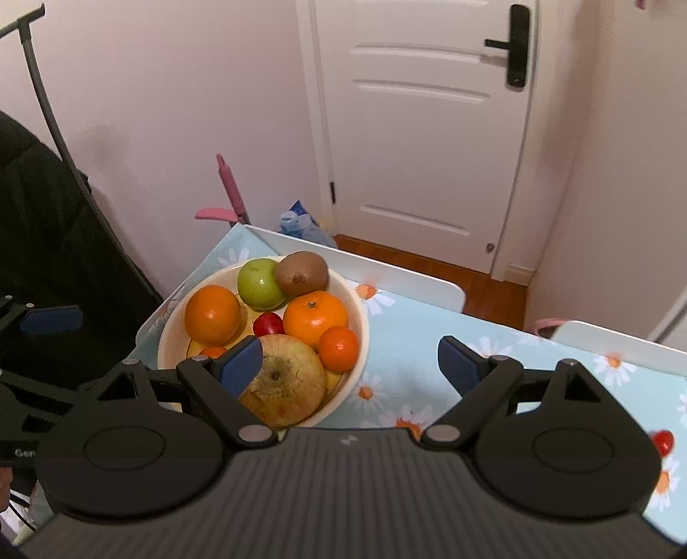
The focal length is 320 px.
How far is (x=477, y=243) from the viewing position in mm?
1268

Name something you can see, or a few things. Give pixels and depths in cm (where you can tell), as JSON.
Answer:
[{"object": "red tomato", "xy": [661, 441]}, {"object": "blotchy brownish apple", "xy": [292, 379], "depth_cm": 20.9}]

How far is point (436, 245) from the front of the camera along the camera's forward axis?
1380 mm

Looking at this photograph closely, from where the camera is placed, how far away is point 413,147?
1.122 meters

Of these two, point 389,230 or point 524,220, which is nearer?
point 524,220

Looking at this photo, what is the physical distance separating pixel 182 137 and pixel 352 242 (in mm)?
1004

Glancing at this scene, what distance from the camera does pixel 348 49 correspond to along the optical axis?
0.960 m

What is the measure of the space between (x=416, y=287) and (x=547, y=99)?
0.893 meters

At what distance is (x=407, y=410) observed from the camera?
247 mm

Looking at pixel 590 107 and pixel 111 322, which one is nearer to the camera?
pixel 111 322

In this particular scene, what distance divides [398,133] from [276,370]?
108.2 centimetres

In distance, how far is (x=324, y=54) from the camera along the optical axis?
1.008m

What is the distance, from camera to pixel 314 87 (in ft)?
3.632

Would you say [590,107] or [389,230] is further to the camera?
[389,230]

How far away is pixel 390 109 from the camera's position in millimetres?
1057

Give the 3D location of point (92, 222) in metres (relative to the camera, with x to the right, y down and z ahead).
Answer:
(-0.467, -0.077, 0.449)

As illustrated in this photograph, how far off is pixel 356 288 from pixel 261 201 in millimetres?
875

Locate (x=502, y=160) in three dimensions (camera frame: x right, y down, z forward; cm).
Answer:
(54.0, -36.1, 98.3)
